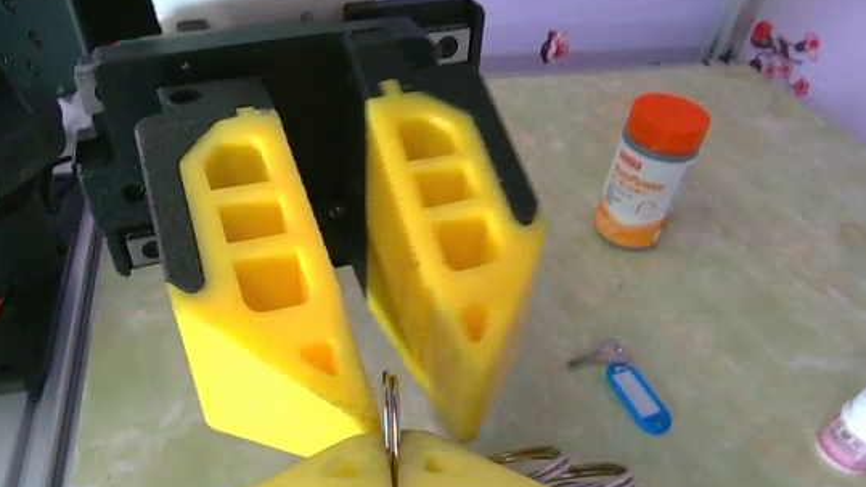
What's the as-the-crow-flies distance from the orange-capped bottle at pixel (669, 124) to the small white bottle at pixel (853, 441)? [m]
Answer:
Around 0.208 meters
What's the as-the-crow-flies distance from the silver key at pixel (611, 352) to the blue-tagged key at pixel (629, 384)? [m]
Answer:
Around 0.026 meters
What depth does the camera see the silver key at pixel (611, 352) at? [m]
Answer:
Around 0.398 meters
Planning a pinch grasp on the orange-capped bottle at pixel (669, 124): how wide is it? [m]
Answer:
Around 0.047 meters
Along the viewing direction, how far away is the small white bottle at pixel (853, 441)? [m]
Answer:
Around 0.331 meters
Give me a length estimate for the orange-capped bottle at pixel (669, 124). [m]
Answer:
Around 0.114 meters
